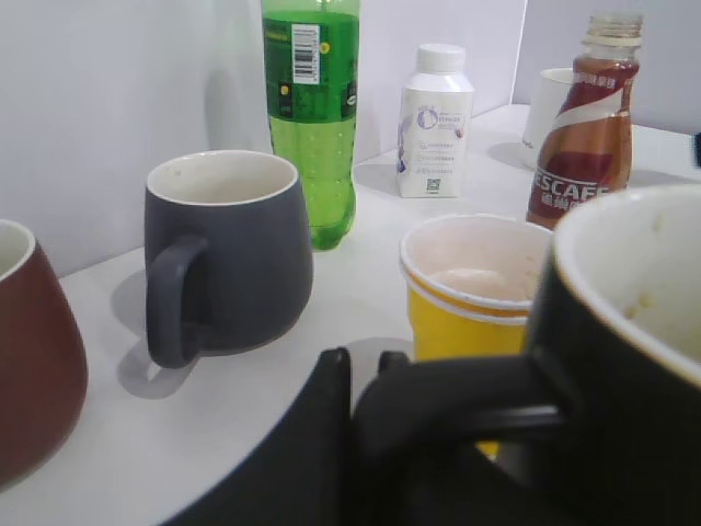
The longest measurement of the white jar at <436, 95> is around 12.4 centimeters.
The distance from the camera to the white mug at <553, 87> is 50.5 centimeters.
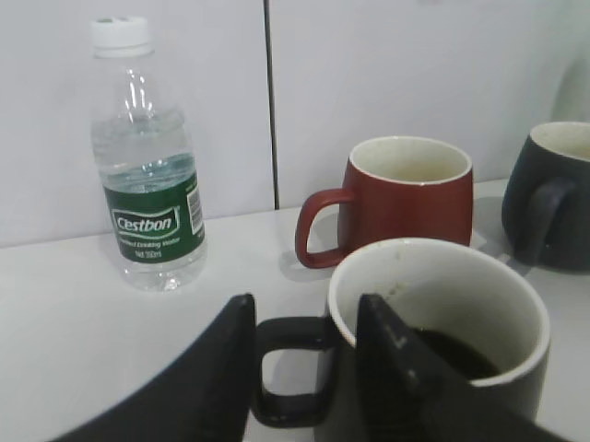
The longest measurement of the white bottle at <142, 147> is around 17.2 centimeters.
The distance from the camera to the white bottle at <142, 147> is 27.1 centimeters.
